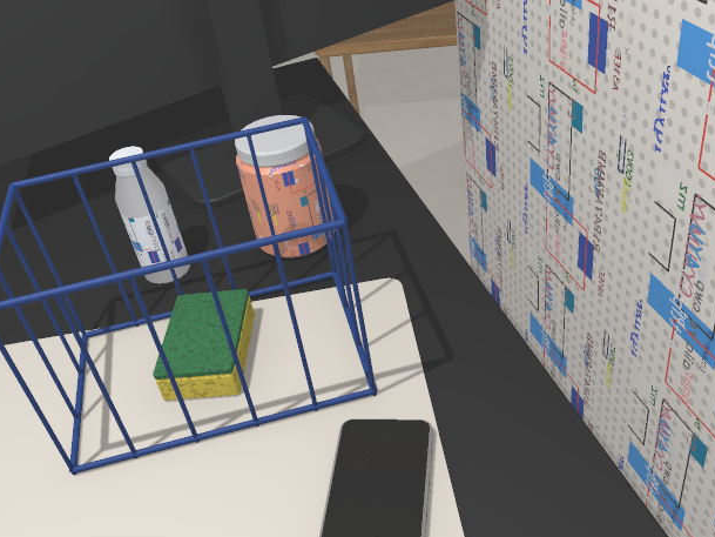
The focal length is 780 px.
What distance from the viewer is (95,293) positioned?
0.76 meters

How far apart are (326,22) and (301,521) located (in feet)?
1.95

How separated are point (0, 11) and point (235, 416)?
17.35 inches

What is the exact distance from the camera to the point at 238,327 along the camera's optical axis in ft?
2.10

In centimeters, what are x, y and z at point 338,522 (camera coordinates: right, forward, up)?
(-1.2, 50.7, -16.5)

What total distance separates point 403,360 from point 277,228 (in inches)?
7.45

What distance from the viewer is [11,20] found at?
28.81 inches

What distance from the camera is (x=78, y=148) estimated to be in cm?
101.1

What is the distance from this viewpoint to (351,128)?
3.054 ft

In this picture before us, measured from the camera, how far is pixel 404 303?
2.234 ft

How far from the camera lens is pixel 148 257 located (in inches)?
29.00

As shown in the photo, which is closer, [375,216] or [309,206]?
[309,206]

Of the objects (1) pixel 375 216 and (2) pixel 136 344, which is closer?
(2) pixel 136 344

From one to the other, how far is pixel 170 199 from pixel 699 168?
55.0cm

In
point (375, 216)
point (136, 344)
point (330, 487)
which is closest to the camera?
point (330, 487)

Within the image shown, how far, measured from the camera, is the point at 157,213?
71.3 centimetres

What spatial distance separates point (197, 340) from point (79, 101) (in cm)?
32.3

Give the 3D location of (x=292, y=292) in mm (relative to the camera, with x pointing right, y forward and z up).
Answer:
(-60, 717, -22)

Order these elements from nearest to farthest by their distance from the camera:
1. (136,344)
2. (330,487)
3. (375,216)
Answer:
(330,487)
(136,344)
(375,216)

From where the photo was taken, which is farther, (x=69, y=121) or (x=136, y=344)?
(x=69, y=121)

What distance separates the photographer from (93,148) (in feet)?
3.30

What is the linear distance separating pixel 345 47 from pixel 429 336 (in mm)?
1589

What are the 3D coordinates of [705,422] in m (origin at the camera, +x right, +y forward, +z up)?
(0.372, 0.828, -0.164)
